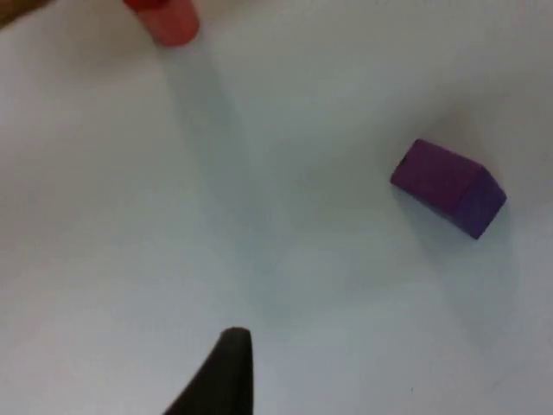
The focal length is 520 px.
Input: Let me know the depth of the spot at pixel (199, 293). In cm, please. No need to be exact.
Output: 29 cm
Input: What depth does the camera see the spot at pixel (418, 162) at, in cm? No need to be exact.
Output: 26 cm
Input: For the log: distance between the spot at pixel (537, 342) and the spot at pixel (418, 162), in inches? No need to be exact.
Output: 5 in
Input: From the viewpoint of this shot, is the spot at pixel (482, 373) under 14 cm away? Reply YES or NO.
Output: NO
